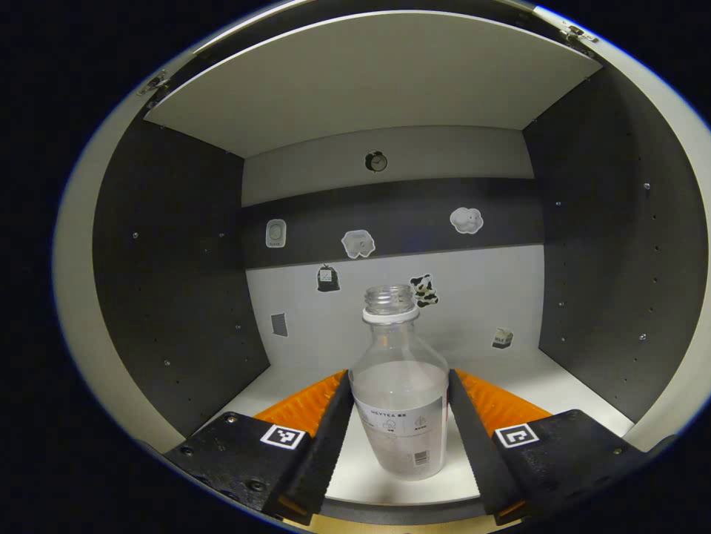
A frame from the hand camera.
1. The back wall at pixel 475,297 or the bottle at pixel 401,386: which one is nearer the camera?
The bottle.
2. Given the surface at 208,190 and the surface at 566,295, return the one closer to the camera.
The surface at 566,295.
3. How far into the scene is the surface at 530,115, counting from the camera?
Around 20.6 centimeters.
